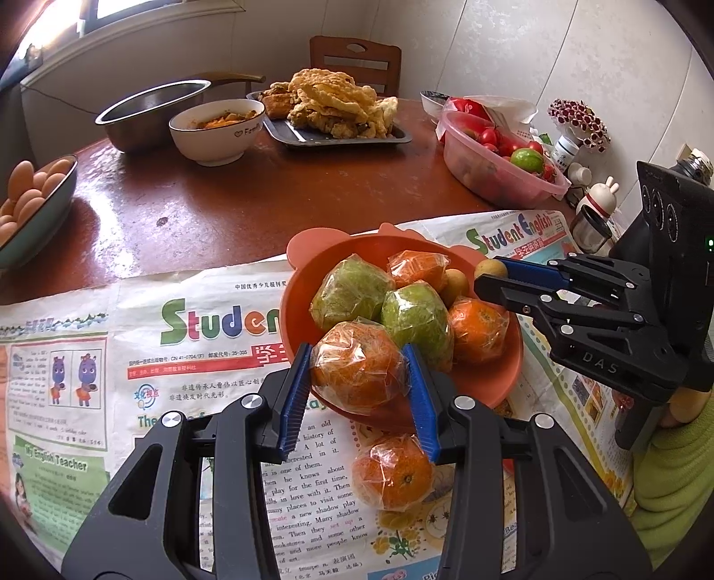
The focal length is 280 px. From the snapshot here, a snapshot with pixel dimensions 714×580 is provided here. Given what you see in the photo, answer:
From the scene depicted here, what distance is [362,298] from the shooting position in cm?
14.0

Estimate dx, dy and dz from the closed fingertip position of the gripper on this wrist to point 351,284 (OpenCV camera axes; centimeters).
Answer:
(-0.2, -3.5, 1.1)

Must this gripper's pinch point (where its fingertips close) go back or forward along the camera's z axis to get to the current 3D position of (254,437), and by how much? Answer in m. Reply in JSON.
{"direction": "back", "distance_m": 0.064}

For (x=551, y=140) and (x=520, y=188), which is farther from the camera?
(x=551, y=140)

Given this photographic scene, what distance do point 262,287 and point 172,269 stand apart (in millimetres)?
77

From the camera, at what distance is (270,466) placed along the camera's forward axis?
0.114 metres

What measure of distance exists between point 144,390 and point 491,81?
1.099m

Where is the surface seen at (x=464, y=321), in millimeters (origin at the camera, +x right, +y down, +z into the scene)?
(65, 21, 156)

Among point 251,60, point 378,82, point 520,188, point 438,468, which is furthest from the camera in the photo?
point 378,82

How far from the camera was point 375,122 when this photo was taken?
1.111 ft

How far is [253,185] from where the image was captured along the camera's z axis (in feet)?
0.824

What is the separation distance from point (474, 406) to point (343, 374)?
0.158 ft

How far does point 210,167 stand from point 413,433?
316 mm

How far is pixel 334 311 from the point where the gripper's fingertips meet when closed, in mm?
26

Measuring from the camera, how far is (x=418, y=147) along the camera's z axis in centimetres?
38.2

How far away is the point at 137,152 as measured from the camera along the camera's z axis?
26.0 centimetres

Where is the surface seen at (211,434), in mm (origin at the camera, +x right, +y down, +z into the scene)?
(-44, 45, 66)

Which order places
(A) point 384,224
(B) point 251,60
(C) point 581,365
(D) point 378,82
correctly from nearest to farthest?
(C) point 581,365 < (A) point 384,224 < (B) point 251,60 < (D) point 378,82

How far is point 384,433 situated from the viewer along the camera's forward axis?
0.137 metres

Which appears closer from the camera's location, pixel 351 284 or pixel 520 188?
pixel 351 284

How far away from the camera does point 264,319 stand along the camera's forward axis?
6.43 inches

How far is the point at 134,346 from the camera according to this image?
5.05 inches

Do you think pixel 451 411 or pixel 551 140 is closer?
pixel 451 411

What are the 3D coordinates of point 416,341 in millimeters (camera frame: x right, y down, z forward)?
(28, 26, 125)

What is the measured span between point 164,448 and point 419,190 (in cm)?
31.8

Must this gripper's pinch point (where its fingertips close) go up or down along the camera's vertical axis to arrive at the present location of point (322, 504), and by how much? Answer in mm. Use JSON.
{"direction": "down", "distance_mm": 77}

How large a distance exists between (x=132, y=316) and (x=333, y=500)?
0.545 ft
